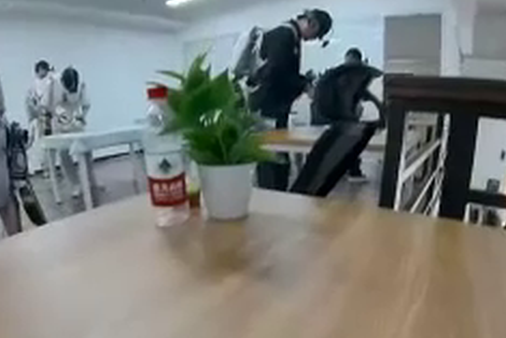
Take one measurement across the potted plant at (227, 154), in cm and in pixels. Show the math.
Actual size ≈ 29.8 cm
Opposite edges: (193, 62), (248, 211)
Apparent size = √((248 − 193)² + (211 − 62)²) = 159 px
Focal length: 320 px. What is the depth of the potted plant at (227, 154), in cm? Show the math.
Distance = focal length × actual size / apparent size = 320 × 29.8 / 159 = 60.0 cm
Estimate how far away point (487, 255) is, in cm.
44.6
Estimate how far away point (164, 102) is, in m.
0.534
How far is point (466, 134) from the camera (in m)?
0.648
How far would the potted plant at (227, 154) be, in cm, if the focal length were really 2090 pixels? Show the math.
Distance = focal length × actual size / apparent size = 2090 × 29.8 / 159 = 391.7 cm
